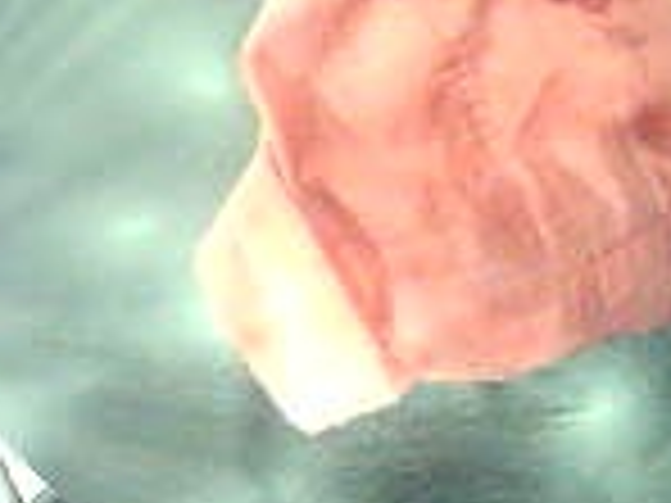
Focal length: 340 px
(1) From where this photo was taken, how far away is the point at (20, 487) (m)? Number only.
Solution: 0.954
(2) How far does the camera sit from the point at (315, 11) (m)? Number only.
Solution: 0.106
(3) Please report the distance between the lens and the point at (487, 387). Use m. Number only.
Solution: 0.146
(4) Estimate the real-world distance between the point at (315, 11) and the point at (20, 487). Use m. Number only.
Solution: 2.150
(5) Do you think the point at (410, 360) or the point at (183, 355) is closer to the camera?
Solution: point at (410, 360)
